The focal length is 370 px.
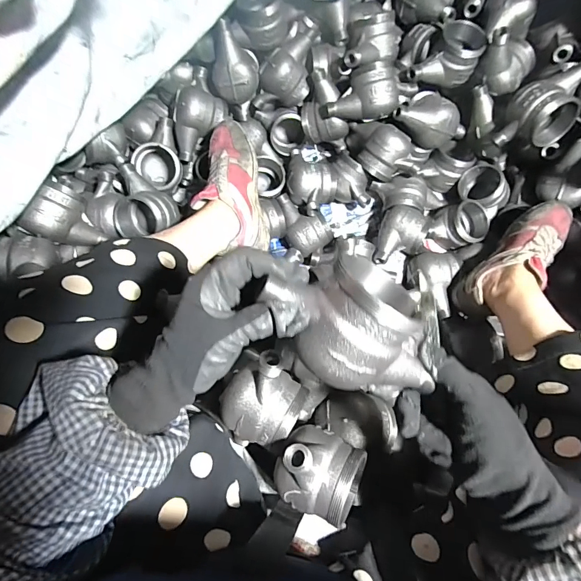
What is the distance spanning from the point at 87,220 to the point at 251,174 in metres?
0.277

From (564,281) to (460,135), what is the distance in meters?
0.341

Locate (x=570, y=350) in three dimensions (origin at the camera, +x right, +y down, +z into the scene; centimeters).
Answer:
(32.4, 6.9, 43.0)

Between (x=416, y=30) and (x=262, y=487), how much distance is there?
801 mm

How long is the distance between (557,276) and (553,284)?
1.7 centimetres

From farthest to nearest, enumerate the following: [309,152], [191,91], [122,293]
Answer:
[309,152], [191,91], [122,293]

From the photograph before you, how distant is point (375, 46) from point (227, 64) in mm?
256

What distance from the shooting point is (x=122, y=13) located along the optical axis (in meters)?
0.568

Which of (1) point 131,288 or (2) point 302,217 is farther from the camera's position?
(2) point 302,217

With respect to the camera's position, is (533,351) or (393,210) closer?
(533,351)

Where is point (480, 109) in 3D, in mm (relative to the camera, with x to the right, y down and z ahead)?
(345, -328, 675)

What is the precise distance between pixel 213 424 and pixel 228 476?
0.057m

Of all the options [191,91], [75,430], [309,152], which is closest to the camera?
[75,430]

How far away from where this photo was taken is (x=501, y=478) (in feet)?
0.887

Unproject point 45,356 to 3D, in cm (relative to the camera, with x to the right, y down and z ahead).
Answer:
(-20.7, 5.6, 31.3)

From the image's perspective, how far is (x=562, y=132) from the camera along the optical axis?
0.615 metres

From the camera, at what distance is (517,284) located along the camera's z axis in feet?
1.818

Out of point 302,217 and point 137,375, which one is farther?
point 302,217

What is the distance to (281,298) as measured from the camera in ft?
0.864

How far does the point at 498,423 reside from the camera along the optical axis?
27.0cm

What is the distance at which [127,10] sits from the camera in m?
0.567

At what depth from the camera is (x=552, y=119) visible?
62.1cm

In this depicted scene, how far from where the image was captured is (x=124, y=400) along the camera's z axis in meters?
0.258
